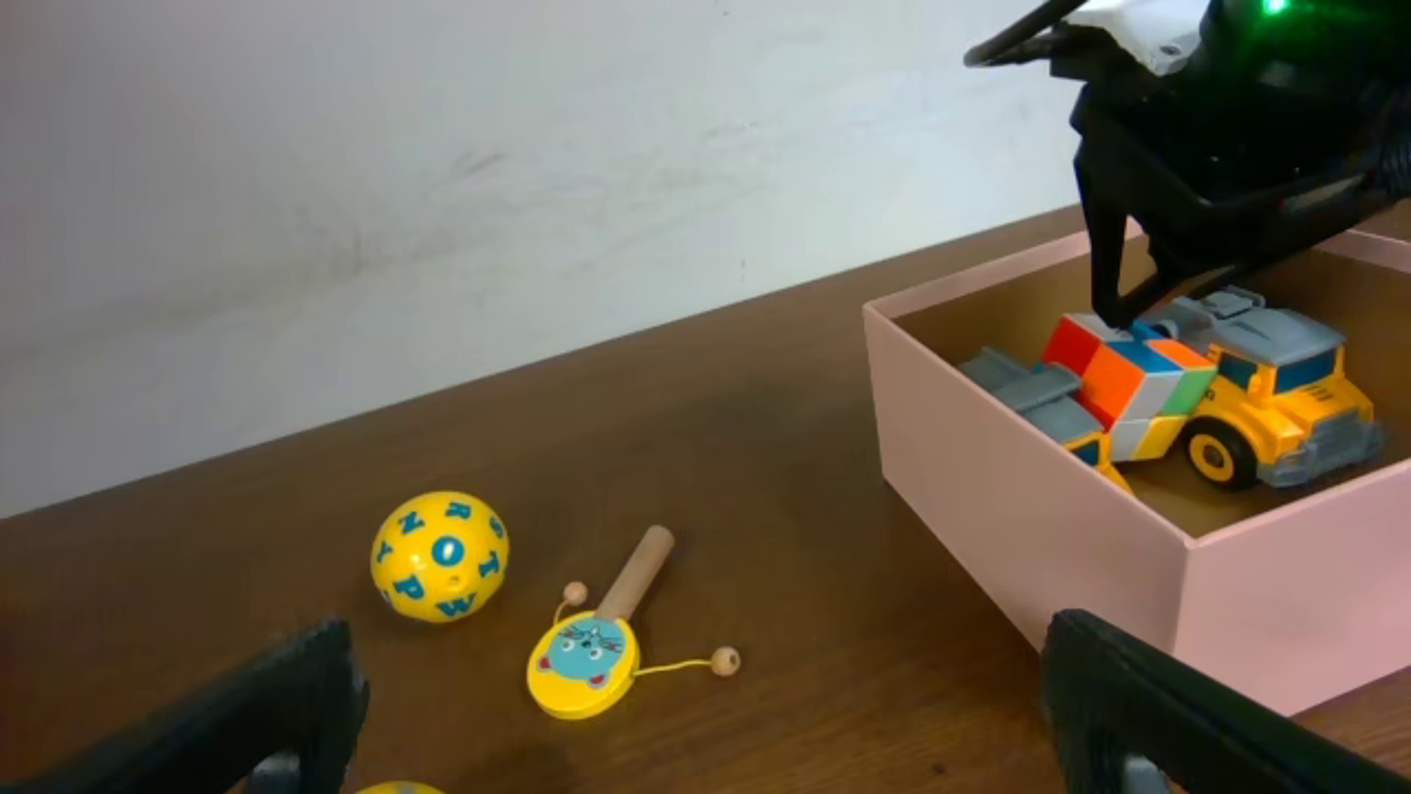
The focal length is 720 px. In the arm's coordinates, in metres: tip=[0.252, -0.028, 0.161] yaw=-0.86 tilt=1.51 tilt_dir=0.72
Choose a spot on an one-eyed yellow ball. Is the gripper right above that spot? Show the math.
One-eyed yellow ball: at (444, 539)
Spot straight below the gripper: below the picture
Error right in the picture: about -0.150 m
Error up in the picture: about 0.189 m
Picture right, in the arm's axes = (cos(yaw), sin(yaw)) = (cos(-0.86), sin(-0.86)) = (0.652, -0.758)
Picture up, in the arm's axes = (-sin(yaw), cos(yaw)) = (0.758, 0.652)
Move = error right * picture right + error up * picture up = -0.150 * (0.652, -0.758) + 0.189 * (0.758, 0.652) = (0.045, 0.237) m
Target = tip + move = (0.252, -0.028) + (0.045, 0.237) = (0.297, 0.209) m
Length of the move = sqrt(0.045^2 + 0.237^2) = 0.241 m
Lined up (within 0.02 m)? 0.241 >= 0.02, so no
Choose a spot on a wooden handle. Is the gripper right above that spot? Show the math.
Wooden handle: at (640, 572)
Spot straight below the gripper: below the picture
Error right in the picture: about -0.067 m
Error up in the picture: about 0.194 m
Picture right, in the arm's axes = (cos(yaw), sin(yaw)) = (cos(-0.86), sin(-0.86)) = (0.652, -0.758)
Picture up, in the arm's axes = (-sin(yaw), cos(yaw)) = (0.758, 0.652)
Move = error right * picture right + error up * picture up = -0.067 * (0.652, -0.758) + 0.194 * (0.758, 0.652) = (0.103, 0.177) m
Target = tip + move = (0.252, -0.028) + (0.103, 0.177) = (0.355, 0.149) m
Length of the move = sqrt(0.103^2 + 0.177^2) = 0.205 m
Lined up (within 0.02 m)? 0.205 >= 0.02, so no
